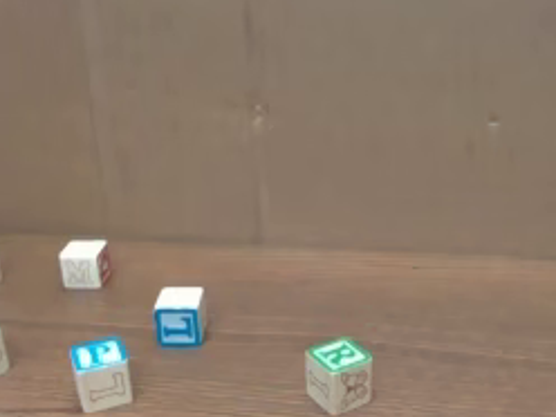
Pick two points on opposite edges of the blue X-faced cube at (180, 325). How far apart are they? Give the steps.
Real span ~ 3.9 cm
Edges: (180, 288), (180, 346)
Span in the image = 346 - 288 = 58 px
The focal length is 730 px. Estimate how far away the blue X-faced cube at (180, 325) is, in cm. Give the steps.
Depth = focal length * real span / span in the image = 730 * 3.9 / 58 = 49.1 cm
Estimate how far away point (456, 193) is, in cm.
60.1
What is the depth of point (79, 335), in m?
0.514
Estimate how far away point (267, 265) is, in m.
0.612
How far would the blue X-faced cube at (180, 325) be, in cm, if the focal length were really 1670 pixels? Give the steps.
Depth = focal length * real span / span in the image = 1670 * 3.9 / 58 = 112.3 cm
